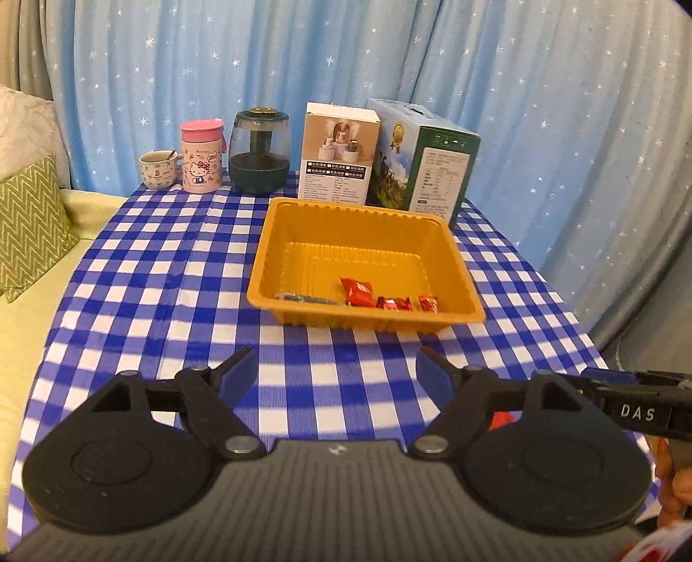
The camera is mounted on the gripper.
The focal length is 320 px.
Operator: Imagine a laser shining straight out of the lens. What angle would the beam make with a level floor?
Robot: 41 deg.
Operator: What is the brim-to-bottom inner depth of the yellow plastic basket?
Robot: 66 mm.
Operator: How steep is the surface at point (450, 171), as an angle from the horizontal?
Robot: 88 deg.
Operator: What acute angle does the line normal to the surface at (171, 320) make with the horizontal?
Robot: 90 deg.
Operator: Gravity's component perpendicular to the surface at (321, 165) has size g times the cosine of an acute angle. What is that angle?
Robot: 88 deg.
